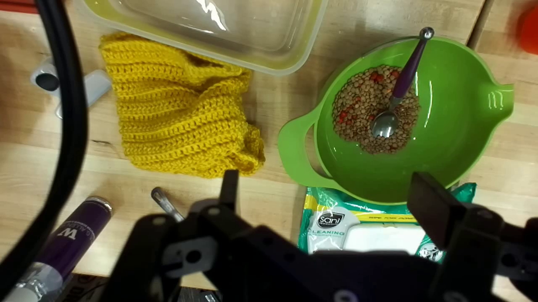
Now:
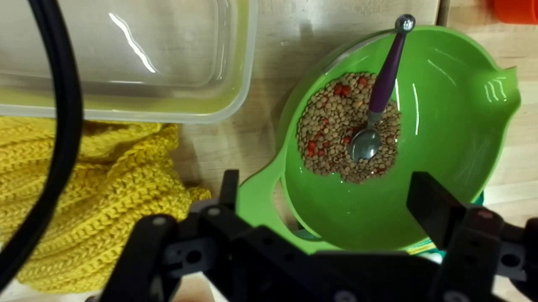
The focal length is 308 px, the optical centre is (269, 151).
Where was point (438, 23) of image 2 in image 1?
[469, 41]
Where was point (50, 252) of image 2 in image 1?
[151, 139]
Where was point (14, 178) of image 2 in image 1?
[137, 86]
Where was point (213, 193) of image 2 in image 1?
[261, 134]
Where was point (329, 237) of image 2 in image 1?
[338, 179]
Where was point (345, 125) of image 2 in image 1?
[373, 105]
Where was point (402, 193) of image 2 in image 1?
[405, 169]
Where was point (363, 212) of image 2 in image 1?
[370, 175]
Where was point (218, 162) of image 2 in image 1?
[271, 111]
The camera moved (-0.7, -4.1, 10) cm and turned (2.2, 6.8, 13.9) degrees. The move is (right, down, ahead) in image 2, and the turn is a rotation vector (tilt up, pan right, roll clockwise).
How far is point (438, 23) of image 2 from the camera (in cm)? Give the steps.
Match in image 1: (469, 41)
Lens distortion: small
Corrected for the turn = (469, 41) rotated by (-2.2, -6.8, -13.9) degrees = (391, 23)
Disparity in x = 391 - 438 = -47 px
Pixels from centre = 391 - 269 = 122 px
Depth = (focal length * move right - pixels from centre * move ahead) / disparity = (308 * (-0.7) - 122 * 10) / (-47) = (-215.6 - 1220) / (-47) = -1435.6 / (-47) = 30.5 cm
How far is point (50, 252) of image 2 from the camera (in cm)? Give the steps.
Match in image 1: (151, 139)
Lens distortion: small
Corrected for the turn = (151, 139) rotated by (-2.2, -6.8, -13.9) degrees = (109, 185)
Disparity in y = 185 - 252 = -67 px
Pixels from centre = 185 - 151 = 34 px
Depth = (focal length * move down - pixels from centre * move ahead) / disparity = (308 * (-4.1) - 34 * 10) / (-67) = (-1262.8 - 340) / (-67) = -1602.8 / (-67) = 23.9 cm
